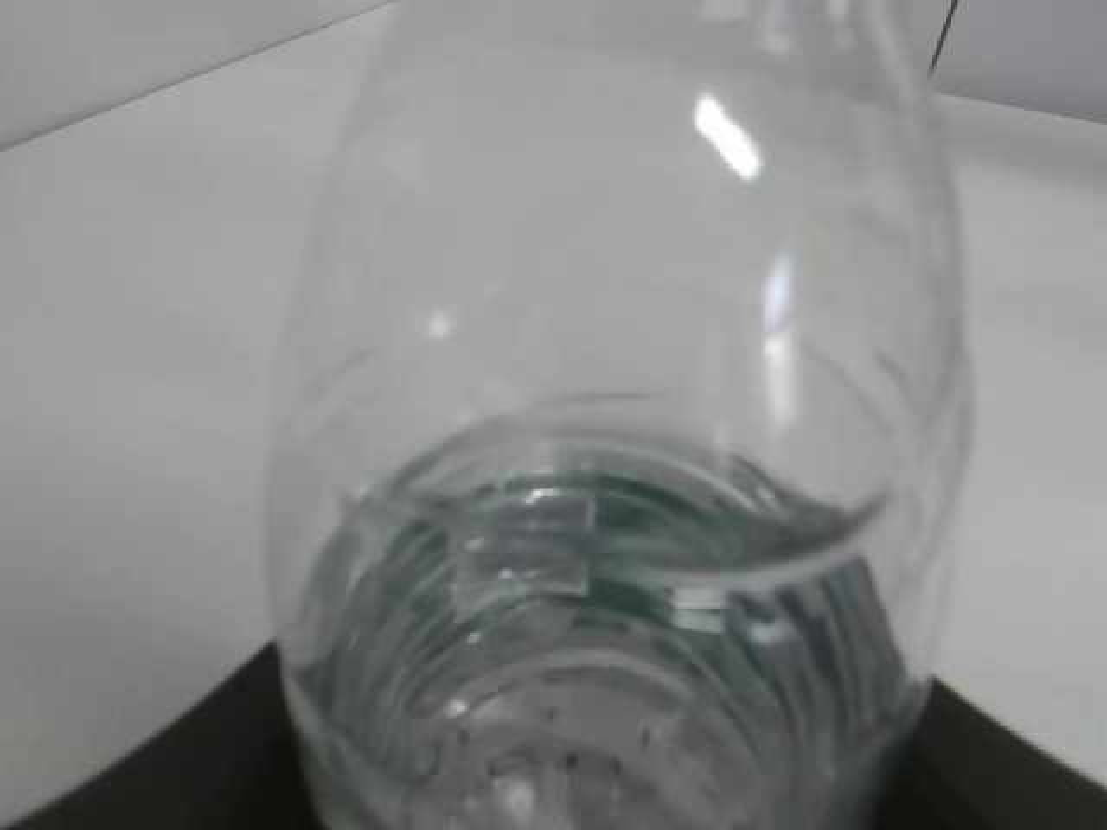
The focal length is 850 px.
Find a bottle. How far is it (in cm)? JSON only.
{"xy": [625, 405], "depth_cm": 26.4}
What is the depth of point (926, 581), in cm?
21.7
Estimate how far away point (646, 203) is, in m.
0.37
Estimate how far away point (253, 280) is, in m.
0.30
